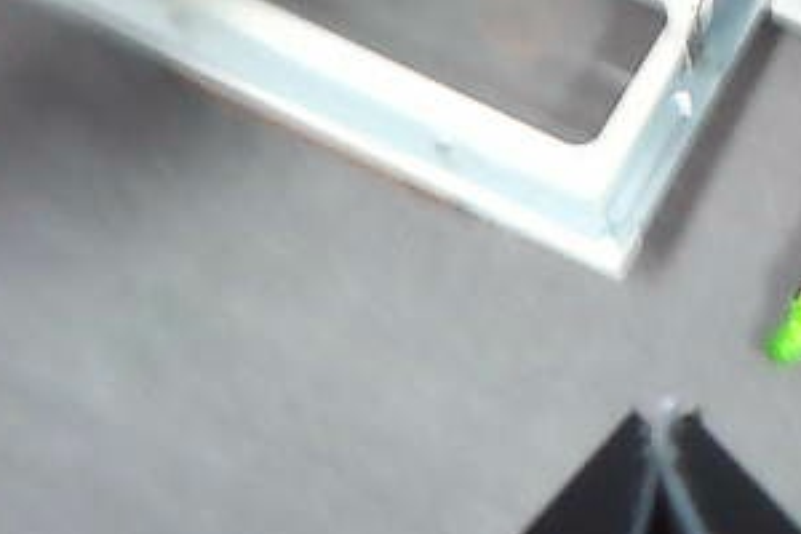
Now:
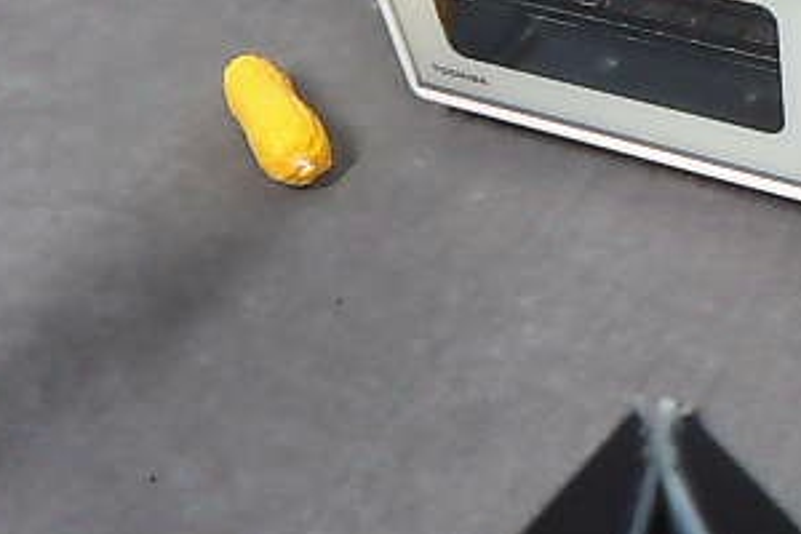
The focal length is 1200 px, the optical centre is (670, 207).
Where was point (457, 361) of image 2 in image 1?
[276, 148]
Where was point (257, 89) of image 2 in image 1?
out of view
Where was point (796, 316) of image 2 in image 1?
[700, 131]
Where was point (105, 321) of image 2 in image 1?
out of view
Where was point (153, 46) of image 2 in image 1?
out of view
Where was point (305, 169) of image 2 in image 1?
out of view
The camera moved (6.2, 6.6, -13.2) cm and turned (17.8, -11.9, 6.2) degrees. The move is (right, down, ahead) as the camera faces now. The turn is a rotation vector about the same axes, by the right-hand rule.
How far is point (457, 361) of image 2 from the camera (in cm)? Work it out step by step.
Same point in image 1: (276, 148)
Lens distortion: small
Without the rotation = (276, 148) rotated by (-17.8, 11.9, -6.2) degrees = (546, 553)
Disparity in y = 553 - 361 = 192 px
Pixels from centre = 553 - 207 = 346 px
Depth = (focal length * move down - pixels from centre * move ahead) / disparity = (1200 * 6.6 - 346 * (-13.2)) / 192 = (7920 - (-4567.2)) / 192 = 12487.2 / 192 = 65.0 cm
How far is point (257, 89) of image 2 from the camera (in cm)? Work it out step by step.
Same point in image 1: out of view, so can't triangulate
Depth by eye: about 77.3 cm
